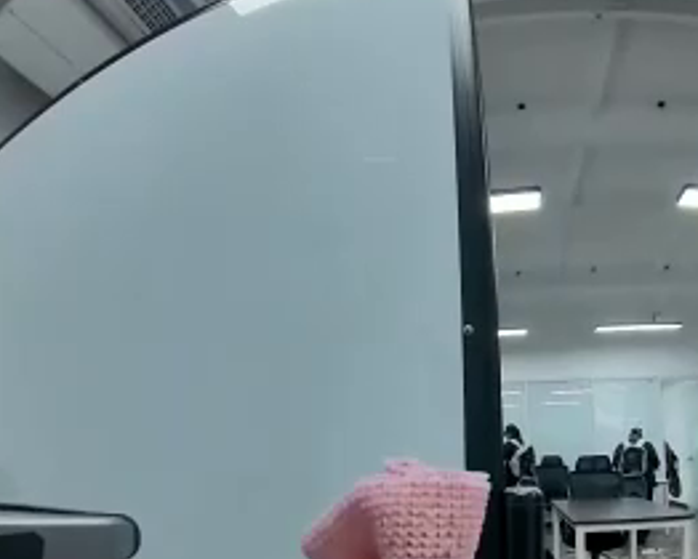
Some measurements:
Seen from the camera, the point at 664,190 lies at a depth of 3.1 m.
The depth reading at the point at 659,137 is 2.6 m.
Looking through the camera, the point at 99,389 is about 0.3 m away.
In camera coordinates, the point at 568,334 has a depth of 4.1 m.
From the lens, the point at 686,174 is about 2.9 m away.
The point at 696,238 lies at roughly 3.5 m from the camera.
